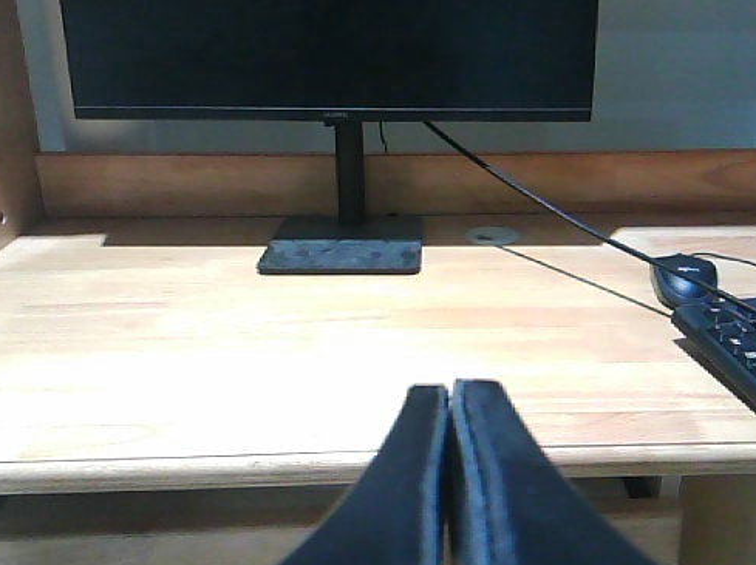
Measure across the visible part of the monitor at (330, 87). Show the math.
True span ≈ 54.7 cm
Edges: (71, 87), (592, 87)
Span in the image = 592 − 71 = 521 px
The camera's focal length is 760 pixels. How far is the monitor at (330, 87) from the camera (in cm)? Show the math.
Distance from the camera = focal length × true span ÷ span in the image = 760 × 54.7 ÷ 521 = 79.8 cm
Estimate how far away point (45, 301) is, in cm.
74.0
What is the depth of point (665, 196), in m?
1.037
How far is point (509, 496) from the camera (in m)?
0.082
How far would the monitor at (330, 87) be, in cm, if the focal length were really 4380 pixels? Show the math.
Distance from the camera = focal length × true span ÷ span in the image = 4380 × 54.7 ÷ 521 = 459.9 cm
